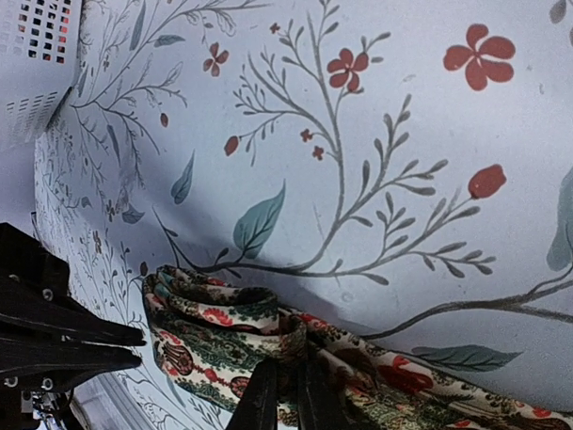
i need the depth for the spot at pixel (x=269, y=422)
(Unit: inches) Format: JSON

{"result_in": 2.9}

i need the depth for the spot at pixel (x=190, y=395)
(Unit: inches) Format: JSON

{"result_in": 6.3}

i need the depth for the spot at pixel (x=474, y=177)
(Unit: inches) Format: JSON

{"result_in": 2.6}

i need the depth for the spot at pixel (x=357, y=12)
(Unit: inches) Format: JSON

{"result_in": 3.0}

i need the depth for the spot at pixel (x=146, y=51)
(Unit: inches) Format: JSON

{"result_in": 5.7}

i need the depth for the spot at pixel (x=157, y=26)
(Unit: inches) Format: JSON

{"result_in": 5.4}

